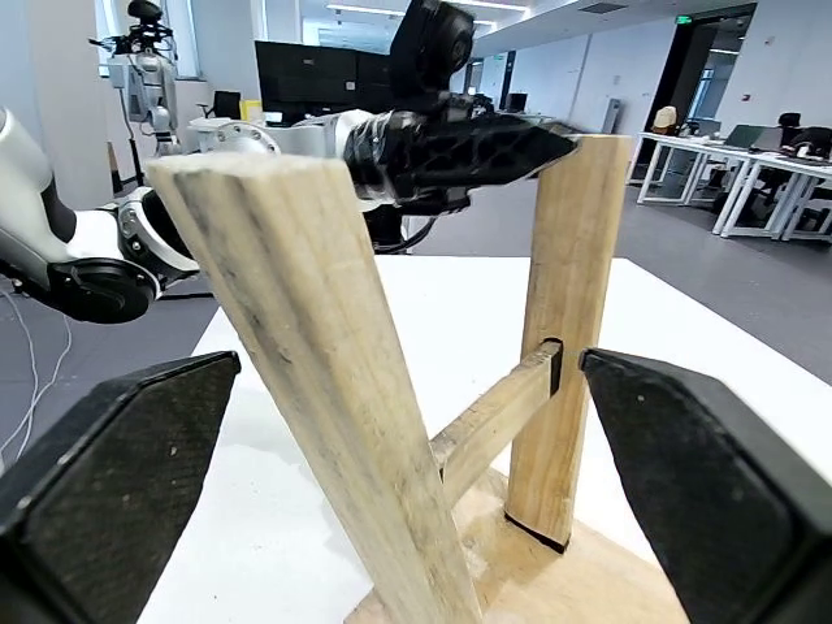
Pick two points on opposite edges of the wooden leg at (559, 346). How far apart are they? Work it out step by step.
Real size ~ 23.9 cm
Edge pixels: (535, 533), (588, 137)
Apparent size = sqrt((588 - 535)**2 + (533 - 137)**2) = 400 px
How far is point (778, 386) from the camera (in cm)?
46.1
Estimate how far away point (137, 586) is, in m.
0.070
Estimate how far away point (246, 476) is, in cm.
30.8
